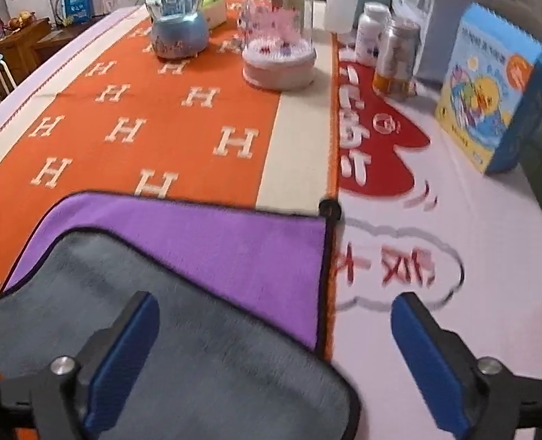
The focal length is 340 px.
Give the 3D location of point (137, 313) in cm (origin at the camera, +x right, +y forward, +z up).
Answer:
(-4.1, 9.7, -2.9)

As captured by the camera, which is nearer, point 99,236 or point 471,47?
point 99,236

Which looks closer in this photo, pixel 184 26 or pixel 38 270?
pixel 38 270

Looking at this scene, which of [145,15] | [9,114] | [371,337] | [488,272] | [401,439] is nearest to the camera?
[401,439]

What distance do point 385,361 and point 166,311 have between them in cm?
16.5

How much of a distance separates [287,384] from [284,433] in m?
0.034

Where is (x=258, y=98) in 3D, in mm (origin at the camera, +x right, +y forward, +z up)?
(-16, 431, 160)

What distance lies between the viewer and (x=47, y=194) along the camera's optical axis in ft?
1.062

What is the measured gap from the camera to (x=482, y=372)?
6.5 centimetres

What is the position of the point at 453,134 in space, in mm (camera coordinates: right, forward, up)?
(237, 386, 109)

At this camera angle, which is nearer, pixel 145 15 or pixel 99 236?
pixel 99 236

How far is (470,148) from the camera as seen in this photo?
14.12 inches

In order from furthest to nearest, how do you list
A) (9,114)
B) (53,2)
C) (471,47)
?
(53,2) > (9,114) > (471,47)

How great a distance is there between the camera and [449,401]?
0.066 metres

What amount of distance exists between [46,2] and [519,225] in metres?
2.904

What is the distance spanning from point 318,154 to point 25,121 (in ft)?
1.485

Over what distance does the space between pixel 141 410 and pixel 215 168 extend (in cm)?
24.3

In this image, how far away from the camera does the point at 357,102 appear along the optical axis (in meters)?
0.432

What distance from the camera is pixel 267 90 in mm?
444

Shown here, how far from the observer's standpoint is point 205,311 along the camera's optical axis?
238 millimetres

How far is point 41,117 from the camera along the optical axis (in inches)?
16.73

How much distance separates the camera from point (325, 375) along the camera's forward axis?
8.10 inches

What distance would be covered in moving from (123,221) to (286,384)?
0.202m
